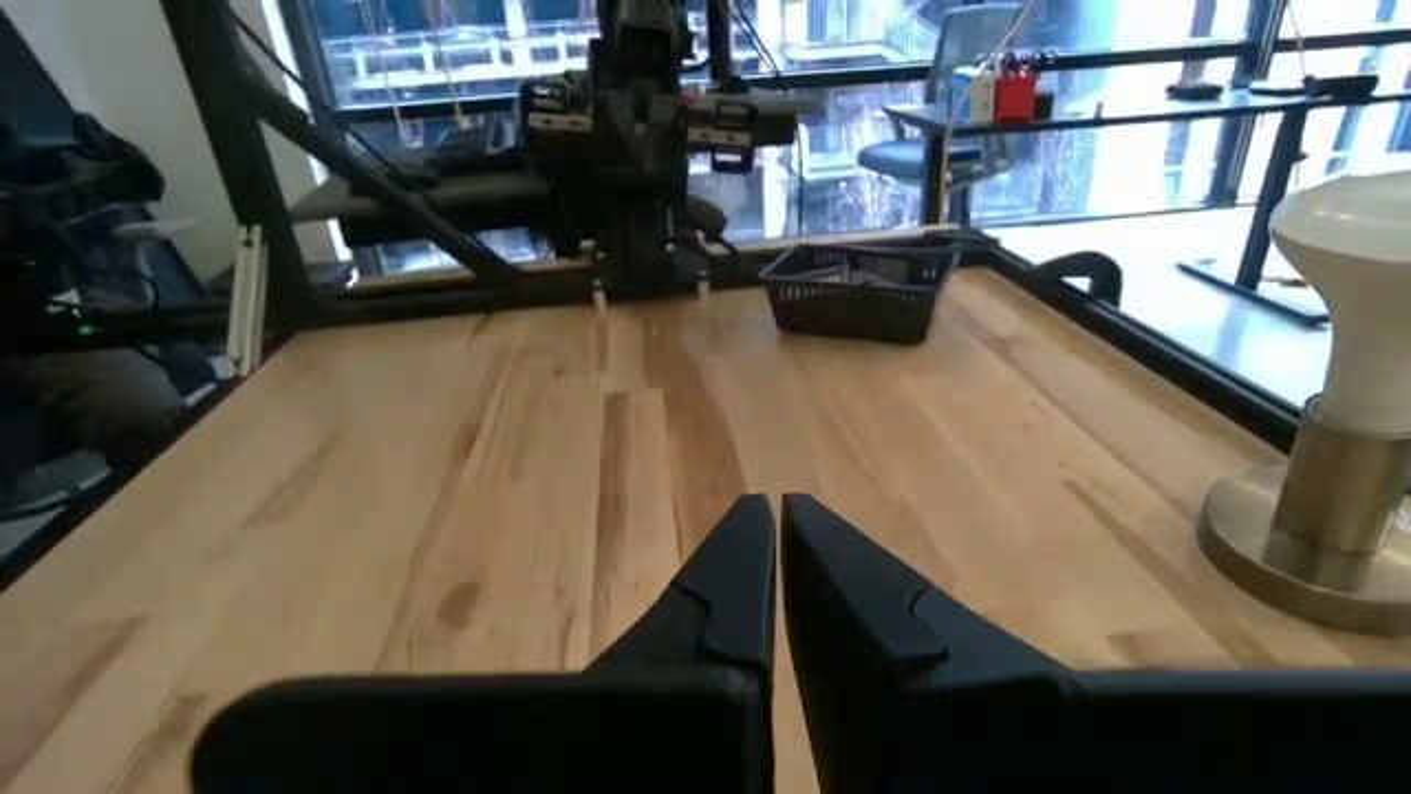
Q1. i need the depth for the dark basket
(A) 590 mm
(B) 1747 mm
(C) 1015 mm
(D) 3008 mm
A1. A

Q2. Do you know how wide the dark basket is?
(A) 141 mm
(B) 239 mm
A2. A

